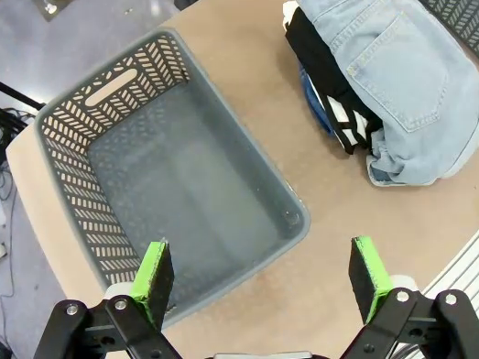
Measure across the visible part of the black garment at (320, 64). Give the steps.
Actual size ≈ 20.2 cm
Edge pixels: (292, 17), (370, 147)
Size in pixels = √((370 - 292)² + (147 - 17)²) = 152 px
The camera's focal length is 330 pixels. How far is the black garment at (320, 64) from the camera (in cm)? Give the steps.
Distance from the camera = focal length · actual size / size in pixels = 330 · 20.2 / 152 = 43.9 cm
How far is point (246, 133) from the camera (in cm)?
34.2
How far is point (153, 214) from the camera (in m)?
0.443
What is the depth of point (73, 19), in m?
1.722
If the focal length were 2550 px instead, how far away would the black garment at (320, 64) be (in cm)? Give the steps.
Distance from the camera = focal length · actual size / size in pixels = 2550 · 20.2 / 152 = 338.9 cm
